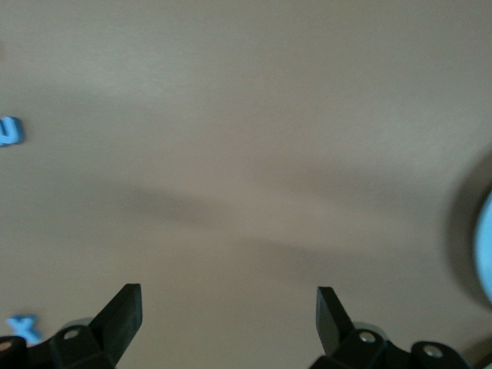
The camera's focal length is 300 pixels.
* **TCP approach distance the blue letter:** 122 millimeters.
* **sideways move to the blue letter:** Left 214 millimeters.
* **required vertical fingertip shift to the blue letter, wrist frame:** Up 106 millimeters.
